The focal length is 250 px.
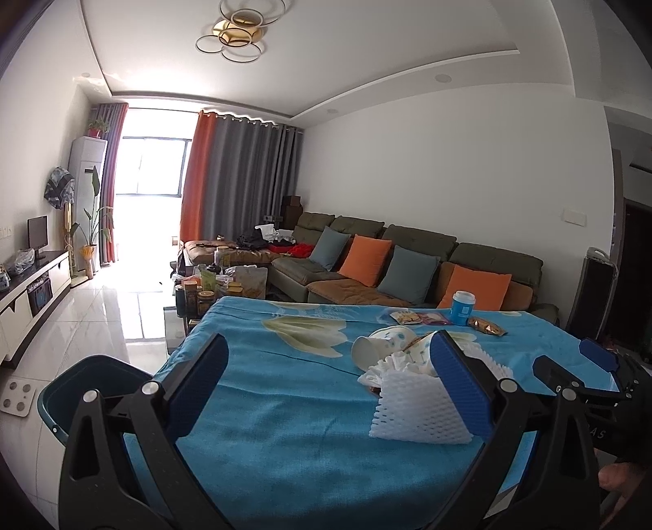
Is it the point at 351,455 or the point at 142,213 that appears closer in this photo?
the point at 351,455

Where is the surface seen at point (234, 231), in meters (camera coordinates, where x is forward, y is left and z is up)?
(3.592, 1.424, 0.493)

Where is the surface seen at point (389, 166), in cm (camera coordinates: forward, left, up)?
(246.6, -64.9, 103.7)

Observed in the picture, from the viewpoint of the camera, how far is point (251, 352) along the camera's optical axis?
1.109 ft

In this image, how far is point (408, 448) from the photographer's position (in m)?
0.192

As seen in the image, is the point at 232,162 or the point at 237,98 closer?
the point at 237,98

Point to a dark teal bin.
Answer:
(77,391)

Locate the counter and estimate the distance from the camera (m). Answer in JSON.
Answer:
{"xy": [285, 439], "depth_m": 0.195}

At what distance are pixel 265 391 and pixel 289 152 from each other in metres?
4.103

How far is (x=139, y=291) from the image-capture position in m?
2.029

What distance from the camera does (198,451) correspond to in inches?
5.97

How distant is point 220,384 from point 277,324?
193mm

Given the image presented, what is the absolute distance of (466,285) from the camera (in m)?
1.411

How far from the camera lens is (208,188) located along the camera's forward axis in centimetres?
323.1

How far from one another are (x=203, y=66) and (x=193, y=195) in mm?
1850

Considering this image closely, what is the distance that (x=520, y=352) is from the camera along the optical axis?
39.1 centimetres

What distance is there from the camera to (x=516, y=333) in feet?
1.622

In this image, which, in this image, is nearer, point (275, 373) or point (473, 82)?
point (275, 373)

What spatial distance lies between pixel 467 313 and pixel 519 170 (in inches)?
63.48
